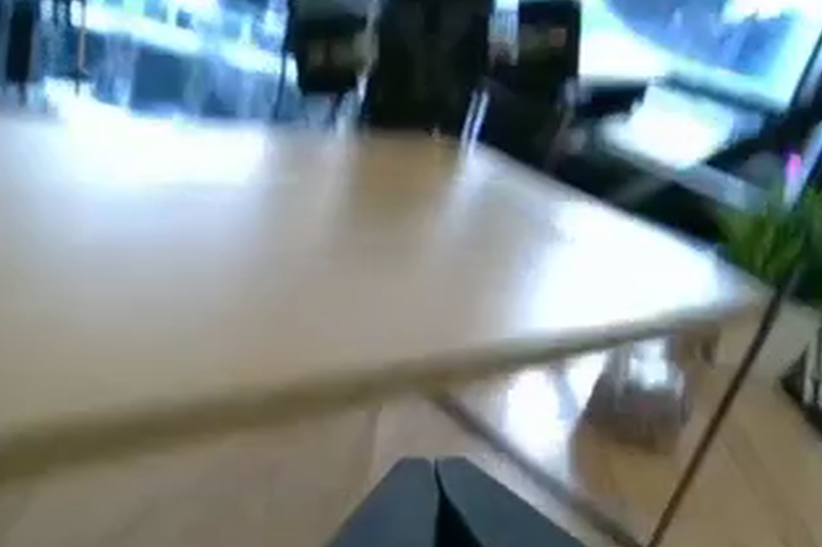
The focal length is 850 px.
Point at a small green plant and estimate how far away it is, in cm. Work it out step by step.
Location: (807, 231)
Edges: (795, 202), (815, 304)
Span in pixels = √((815 − 795)² + (304 − 202)²) = 104 px
Actual span ≈ 8.4 cm
Depth = focal length × actual span / span in pixels = 850 × 8.4 / 104 = 68.7 cm
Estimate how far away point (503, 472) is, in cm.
46.7
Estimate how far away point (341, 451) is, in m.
0.443
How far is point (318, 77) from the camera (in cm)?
56.3
